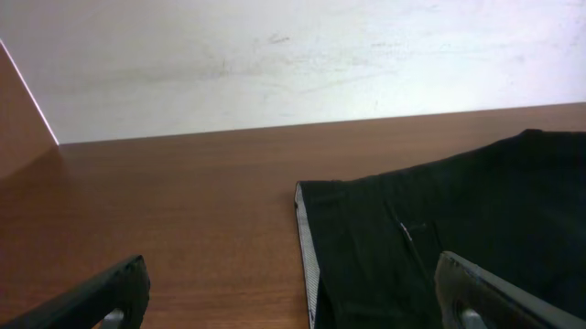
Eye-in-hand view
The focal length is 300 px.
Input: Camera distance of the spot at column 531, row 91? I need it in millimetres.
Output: Close to 587 millimetres.
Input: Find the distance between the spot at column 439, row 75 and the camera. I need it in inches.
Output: The depth is 22.7 inches.
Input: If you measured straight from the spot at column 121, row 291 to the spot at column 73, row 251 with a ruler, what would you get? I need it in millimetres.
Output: That's roughly 366 millimetres.
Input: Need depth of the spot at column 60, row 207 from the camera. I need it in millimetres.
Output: The spot at column 60, row 207 sits about 450 millimetres away.
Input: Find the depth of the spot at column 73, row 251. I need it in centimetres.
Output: That's 36.4 centimetres.
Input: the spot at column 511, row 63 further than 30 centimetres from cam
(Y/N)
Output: Y
